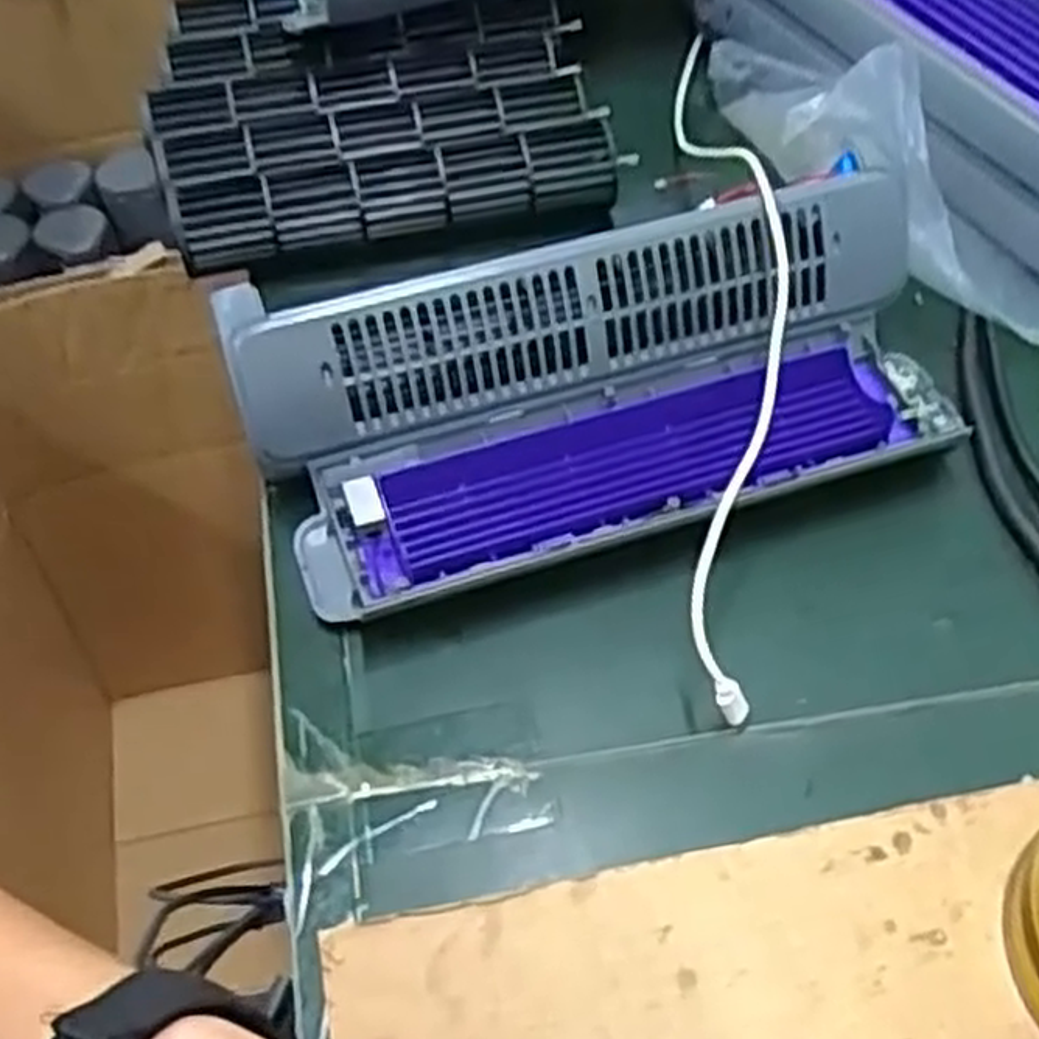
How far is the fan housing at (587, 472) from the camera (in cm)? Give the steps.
Edge pixels: (295, 557), (925, 371)
Actual span ≈ 28.6 cm
Span in the image = √((925 - 295)² + (557 - 371)²) = 657 px
Focal length ≈ 1150 px
Distance from the camera = focal length · actual span / span in the image = 1150 · 28.6 / 657 = 50.1 cm
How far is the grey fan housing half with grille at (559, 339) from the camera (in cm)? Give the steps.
Edge pixels: (233, 387), (907, 265)
Actual span ≈ 29.9 cm
Span in the image = √((907 - 233)² + (387 - 265)²) = 685 px
Distance from the camera = focal length · actual span / span in the image = 1150 · 29.9 / 685 = 50.2 cm
